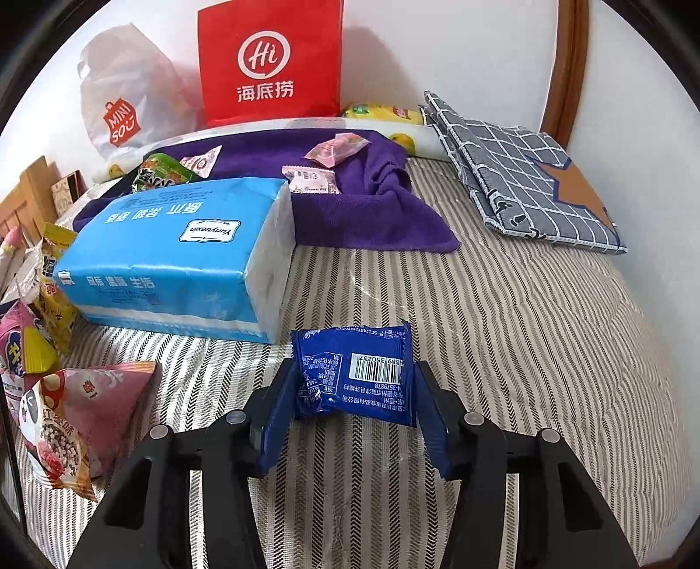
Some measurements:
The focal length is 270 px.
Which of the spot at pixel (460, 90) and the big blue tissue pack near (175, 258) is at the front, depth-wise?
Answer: big blue tissue pack near (175, 258)
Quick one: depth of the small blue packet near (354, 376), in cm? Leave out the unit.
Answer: 10.5
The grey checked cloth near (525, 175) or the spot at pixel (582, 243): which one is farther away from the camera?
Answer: grey checked cloth near (525, 175)
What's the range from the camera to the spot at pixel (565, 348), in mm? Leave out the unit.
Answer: 142
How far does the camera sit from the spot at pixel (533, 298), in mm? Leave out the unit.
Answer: 172
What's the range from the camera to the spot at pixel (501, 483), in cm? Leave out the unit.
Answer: 4.7
